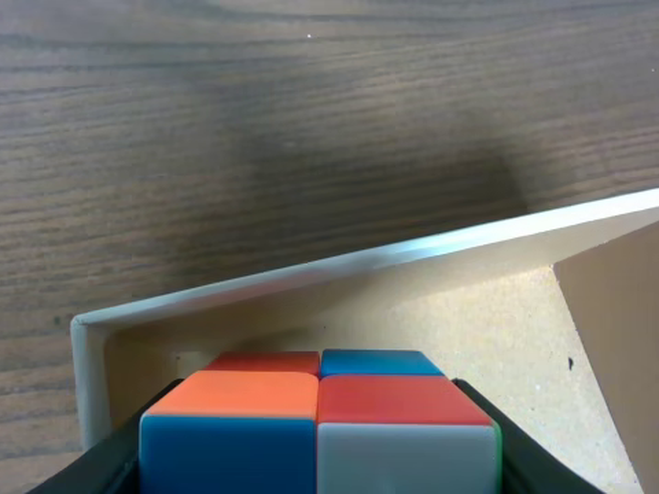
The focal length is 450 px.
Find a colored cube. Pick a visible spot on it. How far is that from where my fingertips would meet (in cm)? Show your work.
Where the fingertips would meet: at (305, 405), depth ≈ 9.5 cm
Colored cube: at (229, 427), depth ≈ 6.3 cm
Ahead = object depth - fingertip depth = 6.3 - 9.5 = -3.2 cm
Right of the fingertips ≈ -1.0 cm
Down from the fingertips ≈ -0.8 cm
Distance = √(ahead² + right² + down²) = √((-3.2)² + (-1.0)² + (-0.8)²) = 3.4 cm
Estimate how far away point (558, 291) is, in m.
0.207
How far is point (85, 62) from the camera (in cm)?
22.0
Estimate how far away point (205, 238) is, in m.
0.200
